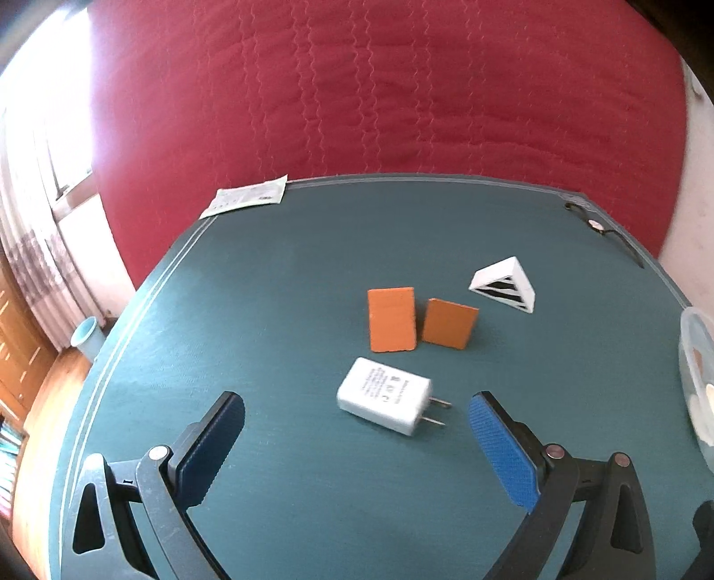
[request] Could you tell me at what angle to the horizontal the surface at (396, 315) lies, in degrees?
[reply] approximately 47°
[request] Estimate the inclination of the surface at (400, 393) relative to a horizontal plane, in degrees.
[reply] approximately 3°
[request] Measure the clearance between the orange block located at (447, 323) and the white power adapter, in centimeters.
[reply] approximately 3.9 cm
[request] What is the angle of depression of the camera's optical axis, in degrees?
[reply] approximately 40°
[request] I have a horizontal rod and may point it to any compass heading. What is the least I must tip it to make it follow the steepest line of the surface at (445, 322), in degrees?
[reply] approximately 90°
